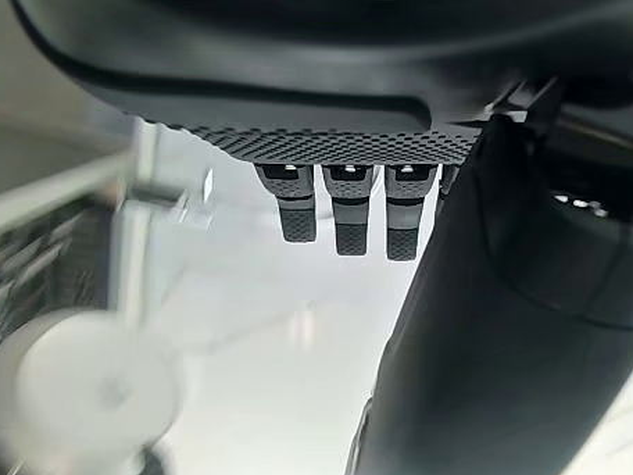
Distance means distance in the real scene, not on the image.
What's the length of the vector from the point at (250, 253) to the point at (272, 125)? No need to be exact. Write numbers in words.
Answer:
Six hundred forty-one millimetres
Is the point at (505, 378) out past 95 millimetres from the camera?
Answer:
No
Is the point at (250, 253) in front of the point at (272, 125), as seen from the camera?
Answer:
No
What distance separates the point at (343, 131) from the camera? No need to be exact. Write numbers in words.
Answer:
Seventy-three millimetres
How far off is the point at (428, 178) from the point at (505, 378)? No need to be exact. Write numbers in words.
Answer:
One hundred three millimetres
What's the straight distance from the point at (426, 320) over to the point at (482, 384)? No need to be exact. Write numbers in words.
Answer:
Twelve millimetres
is the point at (428, 178) nearer to camera compared to the point at (482, 384)
Answer:
No
the depth at the point at (426, 320)? No need to be exact. Write numbers in words.
Answer:
Sixty-five millimetres
